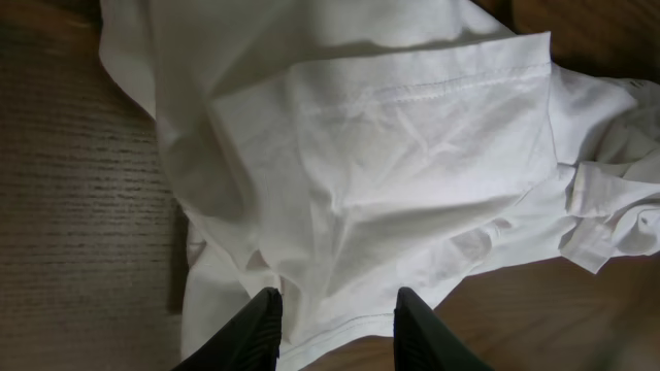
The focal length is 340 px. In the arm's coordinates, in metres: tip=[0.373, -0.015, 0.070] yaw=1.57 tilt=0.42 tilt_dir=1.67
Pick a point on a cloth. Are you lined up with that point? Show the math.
Cloth: at (382, 134)
Where the gripper would land: (263, 192)
Gap right in the picture ≈ 0.057 m
Gap up in the picture ≈ 0.027 m
Picture right, in the arm's axes = (cos(yaw), sin(yaw)) = (cos(1.57), sin(1.57)) = (0.001, 1.000)
Picture up, in the arm's axes = (-sin(yaw), cos(yaw)) = (-1.000, 0.001)
Move = gap right * picture right + gap up * picture up = 0.057 * (0.001, 1.000) + 0.027 * (-1.000, 0.001) = (-0.027, 0.057) m
Target = tip + move = (0.373, -0.015) + (-0.027, 0.057) = (0.346, 0.042) m
Length of the move = sqrt((-0.027)^2 + 0.057^2) = 0.063 m
Lined up (within 0.02 m)? 0.063 >= 0.02, so no
